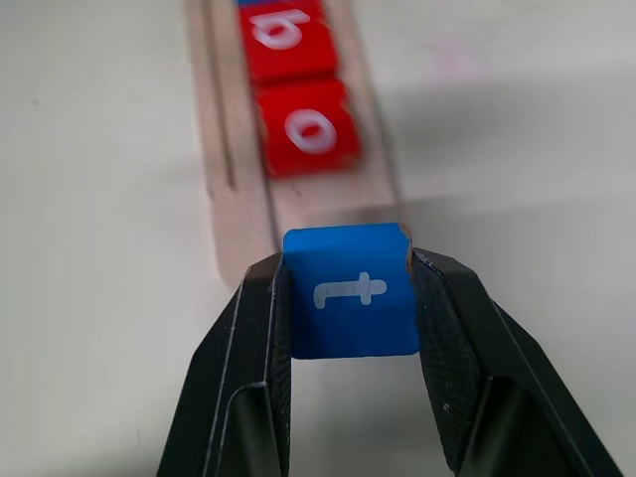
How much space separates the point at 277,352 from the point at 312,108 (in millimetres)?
98

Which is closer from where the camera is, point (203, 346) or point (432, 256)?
point (203, 346)

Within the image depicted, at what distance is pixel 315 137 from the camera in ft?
0.454

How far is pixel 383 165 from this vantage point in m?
0.150

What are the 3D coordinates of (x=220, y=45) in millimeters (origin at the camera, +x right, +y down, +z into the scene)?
(-38, -78, 157)

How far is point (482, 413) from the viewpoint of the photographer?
61 mm

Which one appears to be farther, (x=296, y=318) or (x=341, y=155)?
(x=341, y=155)

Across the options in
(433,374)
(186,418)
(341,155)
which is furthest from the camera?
(341,155)

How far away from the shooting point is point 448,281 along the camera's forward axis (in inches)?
2.95

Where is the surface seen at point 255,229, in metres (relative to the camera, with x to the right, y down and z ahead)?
(-0.021, -0.003, 0.144)

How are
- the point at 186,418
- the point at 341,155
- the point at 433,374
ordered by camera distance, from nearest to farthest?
the point at 186,418
the point at 433,374
the point at 341,155

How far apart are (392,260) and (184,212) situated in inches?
3.40

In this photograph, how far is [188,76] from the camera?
158 millimetres

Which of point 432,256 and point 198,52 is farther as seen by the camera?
point 198,52

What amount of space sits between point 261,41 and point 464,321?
4.93 inches

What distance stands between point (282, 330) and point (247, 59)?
11.4 cm

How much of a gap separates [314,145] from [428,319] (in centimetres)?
7.8

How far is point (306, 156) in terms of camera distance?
0.450ft

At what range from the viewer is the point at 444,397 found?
72 mm

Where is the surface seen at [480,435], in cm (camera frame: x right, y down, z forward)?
(2.7, 3.2, 6.3)

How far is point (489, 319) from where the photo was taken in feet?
0.219

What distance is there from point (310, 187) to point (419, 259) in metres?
0.066

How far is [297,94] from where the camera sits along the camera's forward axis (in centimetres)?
14.1
